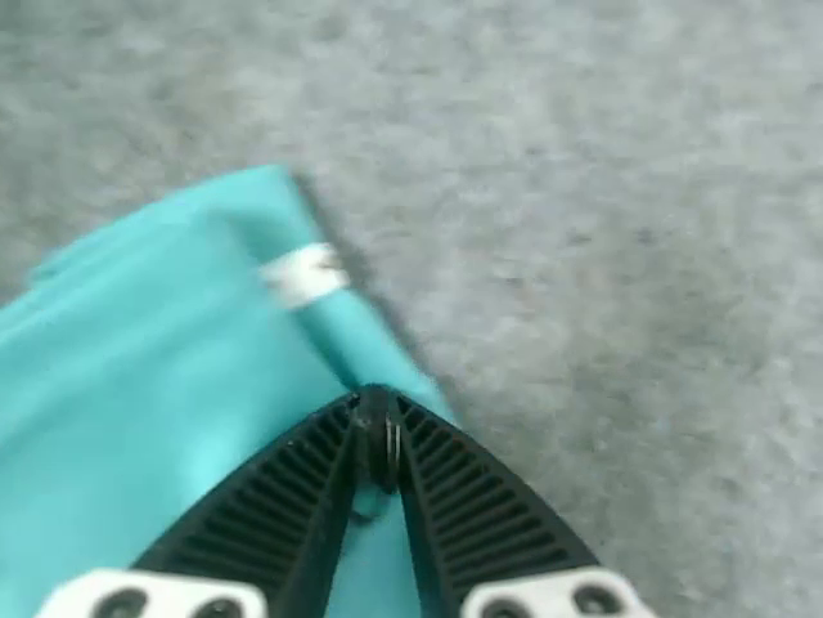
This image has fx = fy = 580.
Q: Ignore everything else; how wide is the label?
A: about 1.5 centimetres
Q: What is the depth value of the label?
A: about 12.2 centimetres
